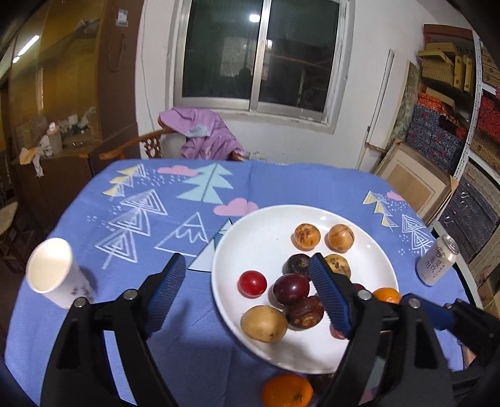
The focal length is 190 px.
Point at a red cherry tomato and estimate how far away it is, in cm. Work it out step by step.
Pixel: (252, 284)
Opposite edges: (239, 278), (265, 290)
Apparent size = sqrt((265 - 239)**2 + (290 - 278)**2) = 29 px
Actual size ~ 3.1 cm
Depth = focal length * actual size / apparent size = 190 * 3.1 / 29 = 20.3 cm
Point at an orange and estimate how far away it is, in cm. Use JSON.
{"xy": [387, 294], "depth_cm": 15.5}
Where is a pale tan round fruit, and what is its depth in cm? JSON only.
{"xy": [264, 324], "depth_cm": 14.8}
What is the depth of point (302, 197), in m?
0.389
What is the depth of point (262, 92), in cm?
115.2
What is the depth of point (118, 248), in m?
0.240
